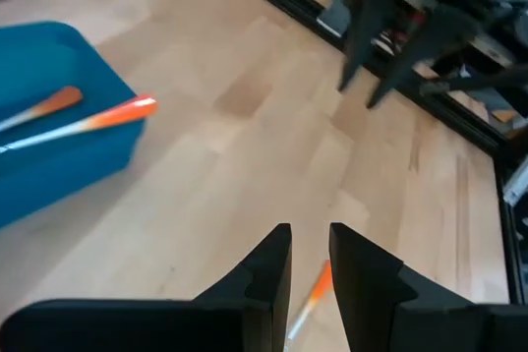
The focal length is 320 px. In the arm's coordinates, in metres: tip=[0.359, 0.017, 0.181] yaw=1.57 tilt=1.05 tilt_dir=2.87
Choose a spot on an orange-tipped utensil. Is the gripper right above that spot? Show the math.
Orange-tipped utensil: at (67, 96)
Where the gripper would land: (189, 336)
Gap right in the image ≈ -0.152 m
Gap up in the image ≈ 0.192 m
Image right, in the arm's axes = (cos(yaw), sin(yaw)) = (cos(1.57), sin(1.57)) = (0.001, 1.000)
Image up, in the arm's axes = (-sin(yaw), cos(yaw)) = (-1.000, 0.001)
Move = gap right · image right + gap up · image up = -0.152 · (0.001, 1.000) + 0.192 · (-1.000, 0.001) = (-0.192, -0.152) m
New position = tip + move = (0.359, 0.017) + (-0.192, -0.152) = (0.167, -0.135) m
Length of the move = √((-0.192)² + (-0.152)²) = 0.245 m
Lined up (within 0.02 m)? 0.245 ≥ 0.02, so no
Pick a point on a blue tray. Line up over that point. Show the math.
Blue tray: at (28, 59)
Where the gripper would land: (189, 336)
Gap right in the image ≈ -0.181 m
Gap up in the image ≈ 0.194 m
Image right, in the arm's axes = (cos(yaw), sin(yaw)) = (cos(1.57), sin(1.57)) = (0.001, 1.000)
Image up, in the arm's axes = (-sin(yaw), cos(yaw)) = (-1.000, 0.001)
Move = gap right · image right + gap up · image up = -0.181 · (0.001, 1.000) + 0.194 · (-1.000, 0.001) = (-0.194, -0.181) m
New position = tip + move = (0.359, 0.017) + (-0.194, -0.181) = (0.165, -0.164) m
Length of the move = √((-0.194)² + (-0.181)²) = 0.265 m
Already lined up (within 0.02 m)? 0.265 ≥ 0.02, so no
